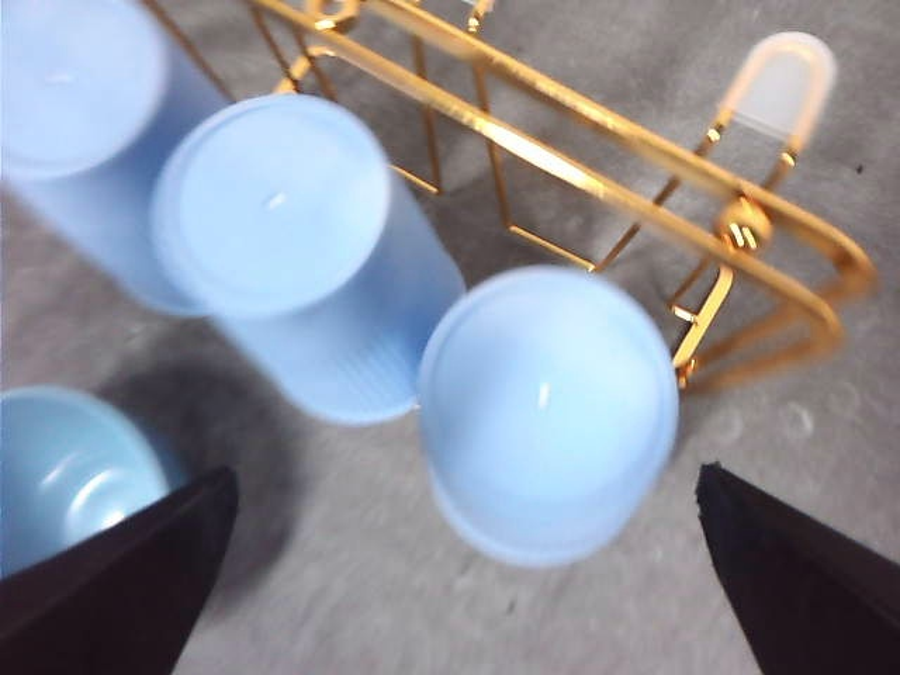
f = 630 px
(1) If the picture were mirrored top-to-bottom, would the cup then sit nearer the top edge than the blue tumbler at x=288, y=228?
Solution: yes
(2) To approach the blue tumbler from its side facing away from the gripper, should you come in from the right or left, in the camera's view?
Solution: left
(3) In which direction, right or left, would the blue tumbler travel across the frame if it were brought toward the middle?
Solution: right
